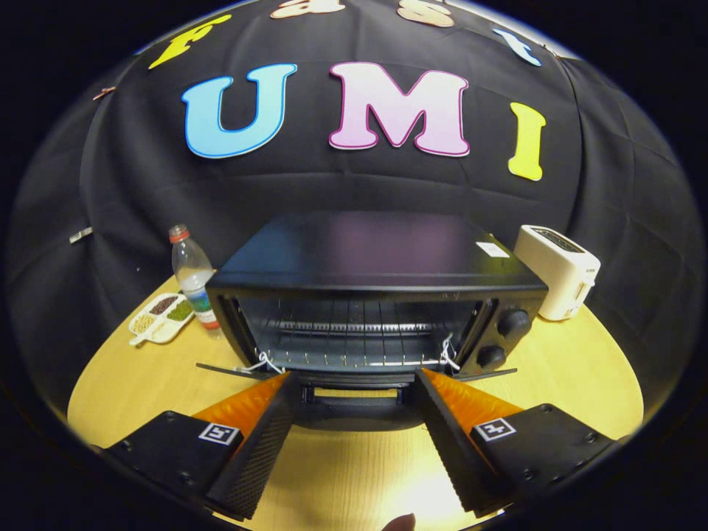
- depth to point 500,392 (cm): 25
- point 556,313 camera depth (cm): 35
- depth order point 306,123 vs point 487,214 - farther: point 487,214
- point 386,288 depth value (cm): 18
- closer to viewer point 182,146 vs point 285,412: point 285,412
